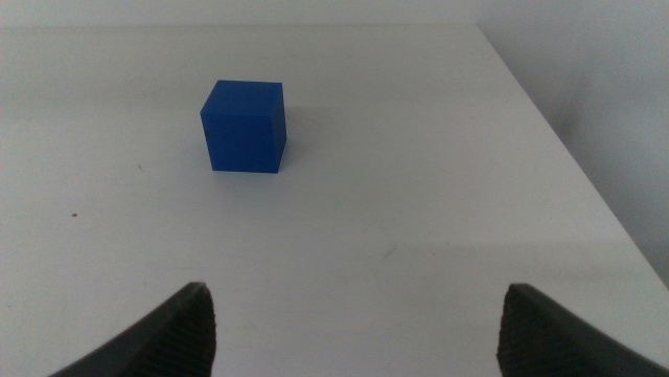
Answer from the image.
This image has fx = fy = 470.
Estimate the distance between the fingertips and the blue cube. A rough figure will do. about 24 cm
